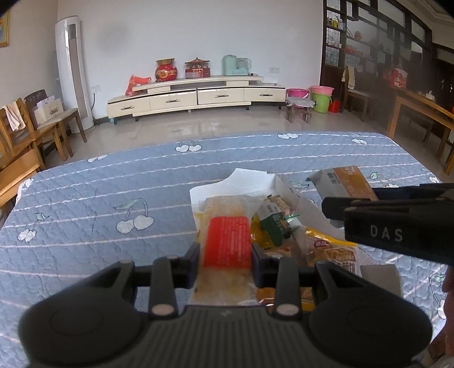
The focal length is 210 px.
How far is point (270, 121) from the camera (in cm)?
211.8
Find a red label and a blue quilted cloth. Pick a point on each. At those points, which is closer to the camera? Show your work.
Red label: at (227, 243), depth ~ 13.5 cm
Blue quilted cloth: at (99, 198), depth ~ 36.4 cm
Depths: 13.5 < 36.4
Closer to the camera: red label
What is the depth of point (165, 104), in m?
2.175
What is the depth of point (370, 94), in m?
2.270
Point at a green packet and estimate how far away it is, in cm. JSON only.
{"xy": [277, 224], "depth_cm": 23.8}
